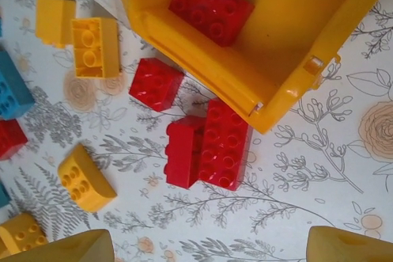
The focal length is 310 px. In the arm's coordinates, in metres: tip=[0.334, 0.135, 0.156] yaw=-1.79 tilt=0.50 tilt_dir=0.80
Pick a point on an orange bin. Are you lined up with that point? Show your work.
Orange bin: pixel (189, 49)
Spot straight below the gripper: (291, 138)
Gap right in the image ≈ -0.056 m
Gap up in the image ≈ 0.062 m
Image right, in the arm's axes = (cos(yaw), sin(yaw)) = (cos(-1.79), sin(-1.79)) = (-0.217, -0.976)
Image up, in the arm's axes = (-sin(yaw), cos(yaw)) = (0.976, -0.217)
Move = gap right · image right + gap up · image up = -0.056 · (-0.217, -0.976) + 0.062 · (0.976, -0.217) = (0.073, 0.041) m
Goal = tip + move = (0.334, 0.135) + (0.073, 0.041) = (0.407, 0.176) m
Length of the move = √(0.073² + 0.041²) = 0.084 m
Lined up (within 0.02 m)? 0.084 ≥ 0.02, so no
